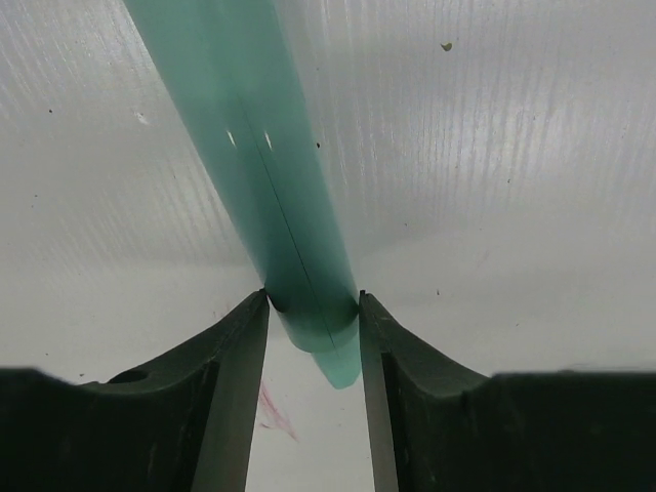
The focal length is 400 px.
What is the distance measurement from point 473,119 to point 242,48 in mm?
77

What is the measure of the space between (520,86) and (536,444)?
0.129 meters

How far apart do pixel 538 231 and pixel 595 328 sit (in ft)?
0.242

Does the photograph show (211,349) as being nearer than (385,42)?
Yes

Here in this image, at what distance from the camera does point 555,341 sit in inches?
7.89

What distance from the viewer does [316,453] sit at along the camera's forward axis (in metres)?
0.251

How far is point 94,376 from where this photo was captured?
0.202 meters

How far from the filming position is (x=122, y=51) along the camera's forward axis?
0.119 m

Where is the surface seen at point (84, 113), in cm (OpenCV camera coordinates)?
(-8.0, -4.5, 12.8)

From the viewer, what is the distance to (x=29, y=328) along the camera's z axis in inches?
7.13

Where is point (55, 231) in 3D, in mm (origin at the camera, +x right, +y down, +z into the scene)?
(-106, -8, 153)

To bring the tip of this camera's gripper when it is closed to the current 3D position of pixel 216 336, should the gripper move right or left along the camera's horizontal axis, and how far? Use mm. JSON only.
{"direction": "left", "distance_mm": 22}

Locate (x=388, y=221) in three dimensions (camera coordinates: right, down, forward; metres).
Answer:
(0.023, -0.011, 0.156)

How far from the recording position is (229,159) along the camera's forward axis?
0.404 ft

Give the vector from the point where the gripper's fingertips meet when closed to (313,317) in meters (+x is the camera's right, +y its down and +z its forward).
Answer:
(-0.001, 0.008, 0.010)

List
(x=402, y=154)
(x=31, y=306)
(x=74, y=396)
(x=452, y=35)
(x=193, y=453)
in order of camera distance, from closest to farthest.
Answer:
(x=74, y=396)
(x=193, y=453)
(x=452, y=35)
(x=402, y=154)
(x=31, y=306)

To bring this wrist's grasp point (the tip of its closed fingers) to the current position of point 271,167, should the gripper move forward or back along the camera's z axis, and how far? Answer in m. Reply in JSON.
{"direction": "back", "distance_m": 0.023}

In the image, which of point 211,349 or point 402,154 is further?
point 402,154

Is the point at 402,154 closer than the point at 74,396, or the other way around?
the point at 74,396

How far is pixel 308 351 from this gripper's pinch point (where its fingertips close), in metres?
0.034

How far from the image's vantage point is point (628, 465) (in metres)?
0.029

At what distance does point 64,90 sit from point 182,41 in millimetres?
47

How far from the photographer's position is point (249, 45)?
0.111 meters

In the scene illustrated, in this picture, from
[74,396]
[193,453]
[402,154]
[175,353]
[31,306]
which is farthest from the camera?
[31,306]

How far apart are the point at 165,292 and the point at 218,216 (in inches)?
1.84

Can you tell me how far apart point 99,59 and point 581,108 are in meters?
0.155

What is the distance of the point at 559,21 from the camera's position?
119 millimetres
